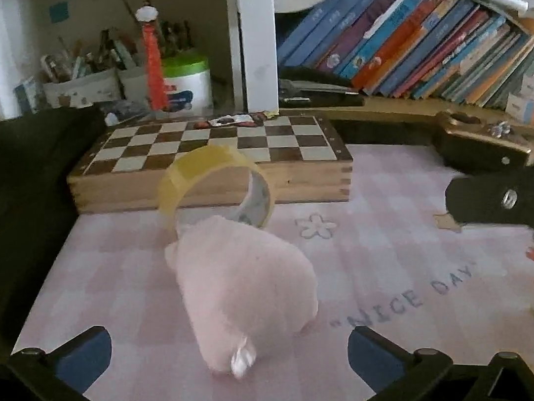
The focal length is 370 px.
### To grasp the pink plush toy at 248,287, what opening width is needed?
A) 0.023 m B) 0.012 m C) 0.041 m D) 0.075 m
D

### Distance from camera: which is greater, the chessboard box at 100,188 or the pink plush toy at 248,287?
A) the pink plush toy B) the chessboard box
B

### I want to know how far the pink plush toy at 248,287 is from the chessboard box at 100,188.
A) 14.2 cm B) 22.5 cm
B

